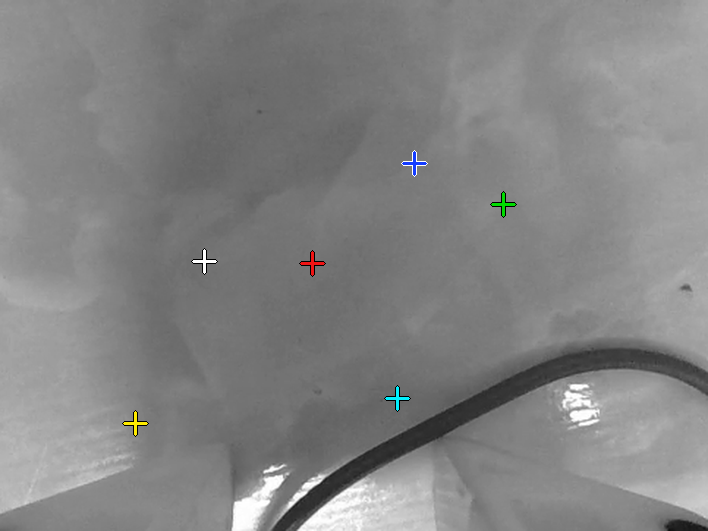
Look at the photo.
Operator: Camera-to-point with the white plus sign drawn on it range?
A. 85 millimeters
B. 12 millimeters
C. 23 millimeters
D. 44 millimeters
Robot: A
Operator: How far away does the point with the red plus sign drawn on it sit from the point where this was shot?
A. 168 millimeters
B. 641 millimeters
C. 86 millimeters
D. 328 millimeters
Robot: C
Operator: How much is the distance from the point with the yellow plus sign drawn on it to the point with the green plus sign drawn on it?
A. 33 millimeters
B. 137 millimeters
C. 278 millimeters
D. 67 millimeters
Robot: D
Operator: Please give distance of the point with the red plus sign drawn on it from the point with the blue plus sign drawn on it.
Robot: 21 millimeters
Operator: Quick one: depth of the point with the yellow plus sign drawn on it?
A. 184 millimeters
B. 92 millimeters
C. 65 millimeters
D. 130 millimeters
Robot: B
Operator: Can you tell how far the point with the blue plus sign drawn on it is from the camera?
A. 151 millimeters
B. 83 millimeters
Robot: B
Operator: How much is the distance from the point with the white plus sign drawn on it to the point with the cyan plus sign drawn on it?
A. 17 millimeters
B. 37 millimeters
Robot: B
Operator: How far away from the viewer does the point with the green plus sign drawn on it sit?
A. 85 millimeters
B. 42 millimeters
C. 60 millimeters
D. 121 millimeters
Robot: A
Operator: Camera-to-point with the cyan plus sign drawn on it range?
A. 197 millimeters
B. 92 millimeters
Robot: B
